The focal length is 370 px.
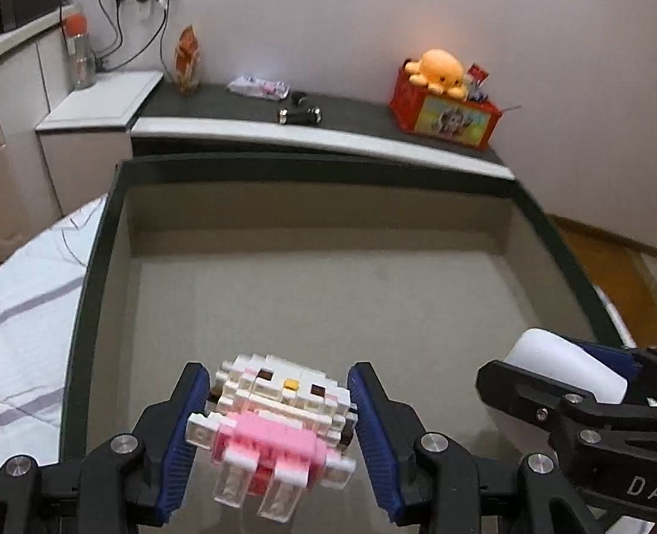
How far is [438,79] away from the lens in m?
0.991

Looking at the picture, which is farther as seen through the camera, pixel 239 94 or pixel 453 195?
pixel 239 94

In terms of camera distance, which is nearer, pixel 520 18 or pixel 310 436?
pixel 310 436

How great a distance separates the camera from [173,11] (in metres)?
0.898

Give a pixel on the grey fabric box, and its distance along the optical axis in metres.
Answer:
(90, 301), 0.124 metres

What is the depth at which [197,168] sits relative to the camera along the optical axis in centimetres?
19.7

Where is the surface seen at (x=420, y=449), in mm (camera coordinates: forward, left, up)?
(76, -22, -41)

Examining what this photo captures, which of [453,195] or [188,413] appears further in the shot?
[453,195]

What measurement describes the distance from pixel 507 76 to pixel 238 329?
1456 millimetres

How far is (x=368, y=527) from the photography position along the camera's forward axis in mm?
134

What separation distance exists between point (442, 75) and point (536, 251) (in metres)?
0.945

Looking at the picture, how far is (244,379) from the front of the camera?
0.312 feet

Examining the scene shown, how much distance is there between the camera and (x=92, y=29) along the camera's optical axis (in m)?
0.863

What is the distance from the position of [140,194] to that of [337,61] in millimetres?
1141

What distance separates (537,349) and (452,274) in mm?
121

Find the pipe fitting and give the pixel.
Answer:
(561, 362)

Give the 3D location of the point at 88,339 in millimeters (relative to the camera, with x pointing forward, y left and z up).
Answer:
(117, 90, -27)

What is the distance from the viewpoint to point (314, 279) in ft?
0.725

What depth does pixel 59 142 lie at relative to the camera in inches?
31.23
